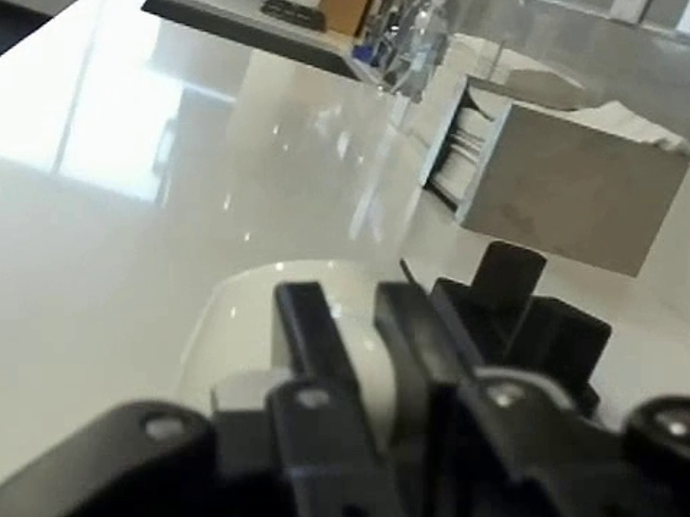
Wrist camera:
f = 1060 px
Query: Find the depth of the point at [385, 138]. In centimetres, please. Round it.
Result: It's 113 cm away.
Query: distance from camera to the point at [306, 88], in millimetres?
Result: Around 1279 mm.
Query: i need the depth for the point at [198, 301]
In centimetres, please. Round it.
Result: It's about 50 cm away.
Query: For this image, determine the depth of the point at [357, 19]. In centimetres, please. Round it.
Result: Estimated at 207 cm.
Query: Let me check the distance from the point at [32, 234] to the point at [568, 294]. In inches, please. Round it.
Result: That's roughly 17 in.
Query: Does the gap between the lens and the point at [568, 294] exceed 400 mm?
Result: Yes.
